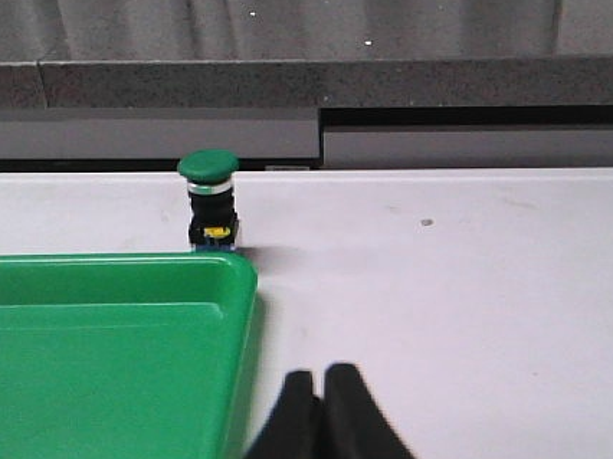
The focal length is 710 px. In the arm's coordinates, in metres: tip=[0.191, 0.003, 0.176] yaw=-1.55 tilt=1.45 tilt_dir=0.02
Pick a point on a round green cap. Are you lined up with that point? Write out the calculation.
Round green cap: at (210, 166)
Where the gripper would land if lowered straight down: below the image
Error right in the image ≈ -0.074 m
Error up in the image ≈ 0.319 m
Image right, in the arm's axes = (cos(yaw), sin(yaw)) = (cos(-1.55), sin(-1.55)) = (0.021, -1.000)
Image up, in the arm's axes = (-sin(yaw), cos(yaw)) = (1.000, 0.021)
Move = error right × image right + error up × image up = -0.074 × (0.021, -1.000) + 0.319 × (1.000, 0.021) = (0.317, 0.081) m
Target = tip + move = (0.191, 0.003) + (0.317, 0.081) = (0.508, 0.084) m
Length of the move = √(0.317² + 0.081²) = 0.327 m
Lined up (within 0.02 m)? 0.327 ≥ 0.02, so no
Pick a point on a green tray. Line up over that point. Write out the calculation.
Green tray: at (48, 396)
Where the gripper would land if lowered straight down: below the image
Error right in the image ≈ -0.153 m
Error up in the image ≈ 0.201 m
Image right, in the arm's axes = (cos(yaw), sin(yaw)) = (cos(-1.55), sin(-1.55)) = (0.021, -1.000)
Image up, in the arm's axes = (-sin(yaw), cos(yaw)) = (1.000, 0.021)
Move = error right × image right + error up × image up = -0.153 × (0.021, -1.000) + 0.201 × (1.000, 0.021) = (0.198, 0.157) m
Target = tip + move = (0.191, 0.003) + (0.198, 0.157) = (0.389, 0.160) m
Length of the move = √(0.198² + 0.157²) = 0.253 m
Already lined up (within 0.02 m)? 0.253 ≥ 0.02, so no
